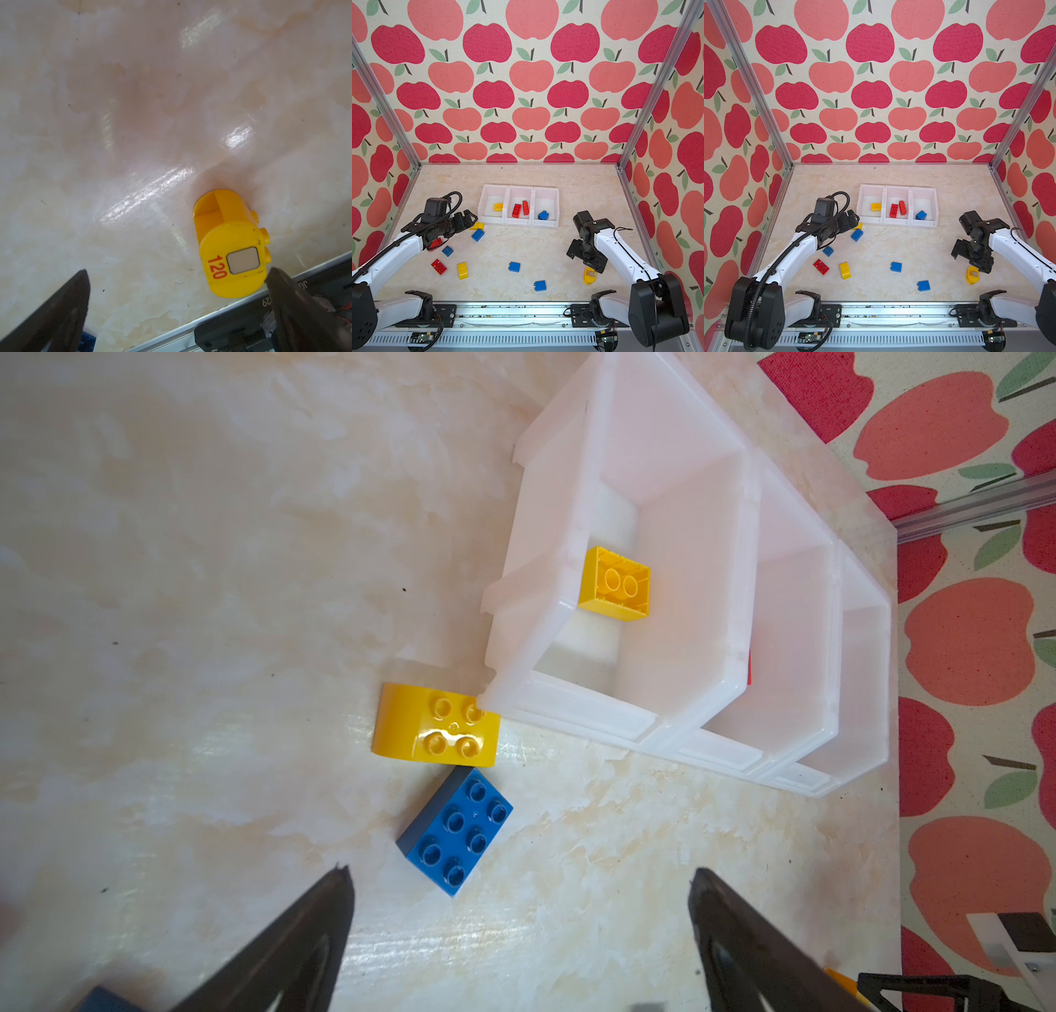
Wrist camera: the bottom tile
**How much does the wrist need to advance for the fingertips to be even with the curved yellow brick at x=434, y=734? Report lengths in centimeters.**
about 8.0cm

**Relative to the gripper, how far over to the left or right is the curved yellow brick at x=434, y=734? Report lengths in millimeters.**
left: 38mm

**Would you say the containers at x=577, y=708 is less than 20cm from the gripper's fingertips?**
yes

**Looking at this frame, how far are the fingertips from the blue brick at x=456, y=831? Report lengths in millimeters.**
about 84mm

